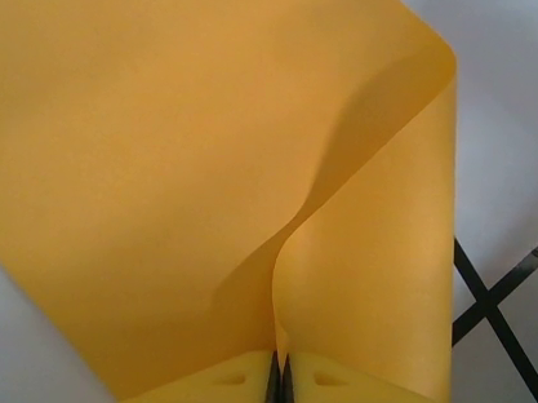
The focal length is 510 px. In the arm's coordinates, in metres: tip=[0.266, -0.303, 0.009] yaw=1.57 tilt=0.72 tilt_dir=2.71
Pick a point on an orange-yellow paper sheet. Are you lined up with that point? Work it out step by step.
Orange-yellow paper sheet: pixel (156, 85)
Where the gripper would land, going straight down: (277, 373)
Offset right in the image ≈ -0.024 m
Offset up in the image ≈ 0.053 m
Image right, in the arm's axes = (cos(yaw), sin(yaw)) = (cos(1.57), sin(1.57)) = (0.001, 1.000)
Image up, in the arm's axes = (-sin(yaw), cos(yaw)) = (-1.000, 0.001)
Move = offset right × image right + offset up × image up = -0.024 × (0.001, 1.000) + 0.053 × (-1.000, 0.001) = (-0.053, -0.024) m
Goal = tip + move = (0.266, -0.303) + (-0.053, -0.024) = (0.213, -0.327) m
Distance to move = √((-0.053)² + (-0.024)²) = 0.058 m
Lined up (within 0.02 m)? 0.058 ≥ 0.02, so no
